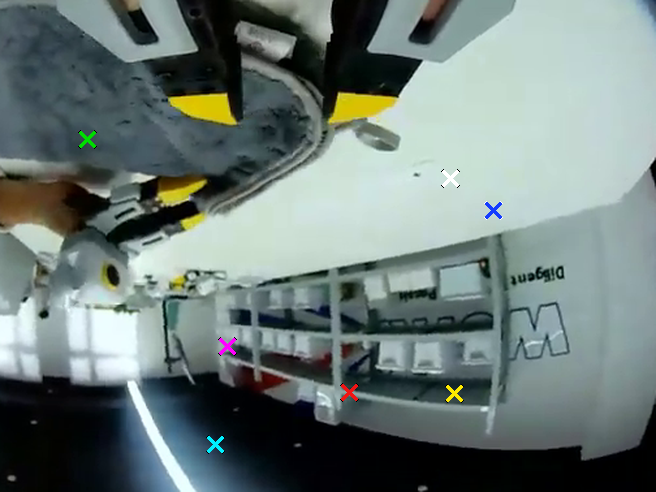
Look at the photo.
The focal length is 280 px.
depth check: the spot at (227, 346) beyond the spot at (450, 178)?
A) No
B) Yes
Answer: B) Yes
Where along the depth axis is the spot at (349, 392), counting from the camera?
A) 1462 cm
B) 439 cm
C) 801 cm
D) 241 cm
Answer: D) 241 cm
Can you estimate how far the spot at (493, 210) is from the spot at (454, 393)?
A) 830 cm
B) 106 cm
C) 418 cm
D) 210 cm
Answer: D) 210 cm
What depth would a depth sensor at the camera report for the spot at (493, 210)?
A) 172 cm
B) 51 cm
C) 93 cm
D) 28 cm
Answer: B) 51 cm
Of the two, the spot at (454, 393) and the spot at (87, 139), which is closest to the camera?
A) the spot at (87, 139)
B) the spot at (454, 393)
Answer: A) the spot at (87, 139)
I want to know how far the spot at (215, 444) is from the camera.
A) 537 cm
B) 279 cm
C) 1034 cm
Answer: B) 279 cm
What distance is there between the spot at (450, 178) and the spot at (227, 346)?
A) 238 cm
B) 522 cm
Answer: B) 522 cm
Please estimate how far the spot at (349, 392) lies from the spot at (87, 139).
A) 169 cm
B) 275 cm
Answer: B) 275 cm
